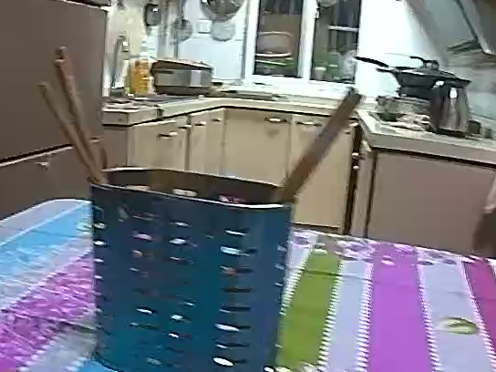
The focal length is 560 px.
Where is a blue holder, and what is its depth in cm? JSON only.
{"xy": [191, 253], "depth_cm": 36.4}
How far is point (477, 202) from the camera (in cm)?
172.9
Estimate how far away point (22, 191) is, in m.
1.099
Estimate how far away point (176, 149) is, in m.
2.356
